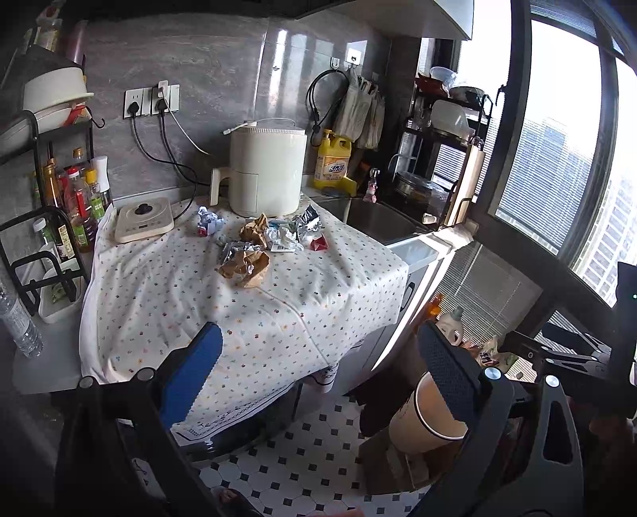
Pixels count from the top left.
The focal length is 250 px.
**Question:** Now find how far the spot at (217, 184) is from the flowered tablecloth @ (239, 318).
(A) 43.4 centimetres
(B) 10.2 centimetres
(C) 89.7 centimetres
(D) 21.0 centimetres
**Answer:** (A)

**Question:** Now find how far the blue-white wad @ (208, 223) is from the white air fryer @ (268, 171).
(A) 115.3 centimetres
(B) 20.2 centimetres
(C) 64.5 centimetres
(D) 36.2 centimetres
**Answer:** (B)

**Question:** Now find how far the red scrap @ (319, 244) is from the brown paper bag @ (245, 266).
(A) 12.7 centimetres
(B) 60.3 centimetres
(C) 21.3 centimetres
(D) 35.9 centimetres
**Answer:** (C)

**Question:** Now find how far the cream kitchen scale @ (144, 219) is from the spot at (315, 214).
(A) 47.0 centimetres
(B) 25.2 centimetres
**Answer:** (A)

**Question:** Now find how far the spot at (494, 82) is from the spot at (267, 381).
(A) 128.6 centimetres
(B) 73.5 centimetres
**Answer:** (A)

